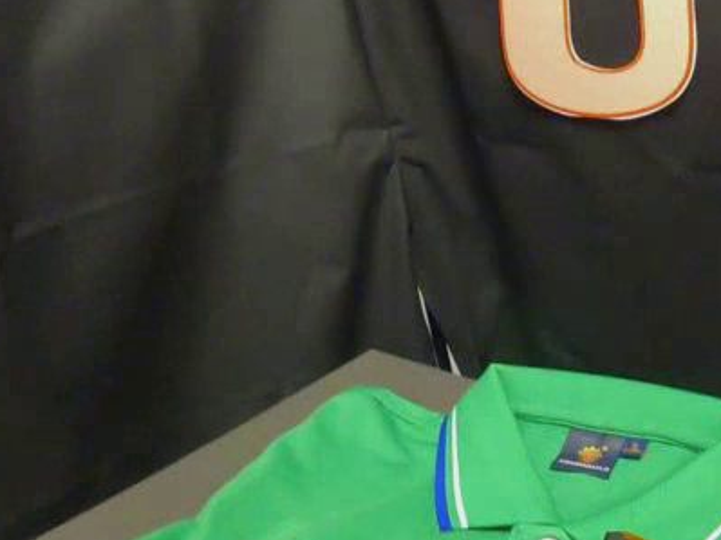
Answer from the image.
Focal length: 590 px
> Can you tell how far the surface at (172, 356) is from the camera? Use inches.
32.5
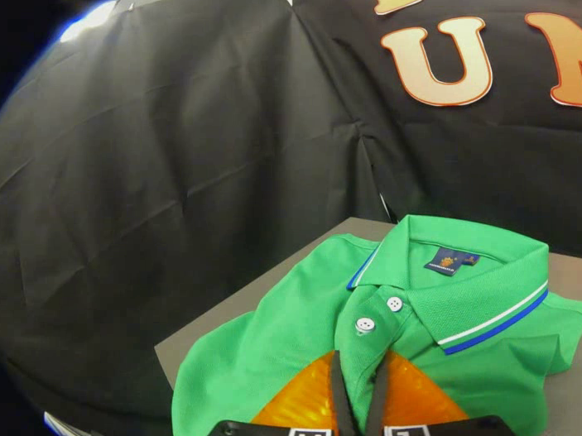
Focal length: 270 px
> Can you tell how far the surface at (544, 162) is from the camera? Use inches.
17.9
